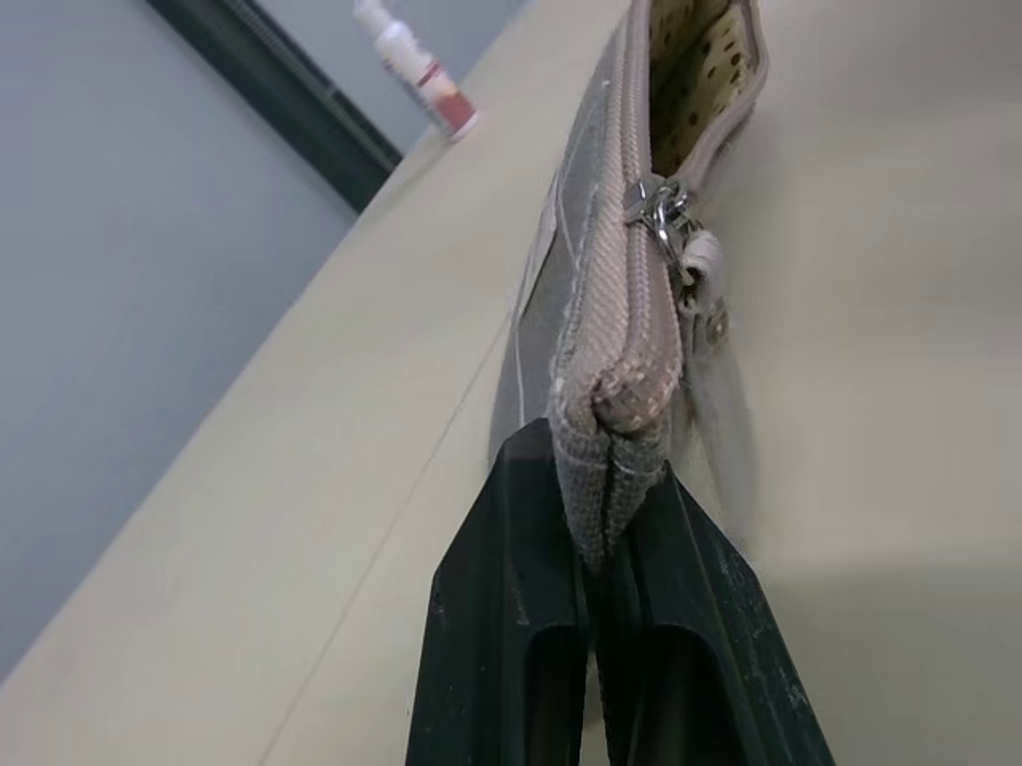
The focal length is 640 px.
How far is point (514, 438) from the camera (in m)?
0.080
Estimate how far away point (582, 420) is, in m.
0.062
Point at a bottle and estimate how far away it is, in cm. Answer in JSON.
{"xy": [412, 66], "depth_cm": 55.5}
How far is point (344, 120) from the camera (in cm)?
92.6
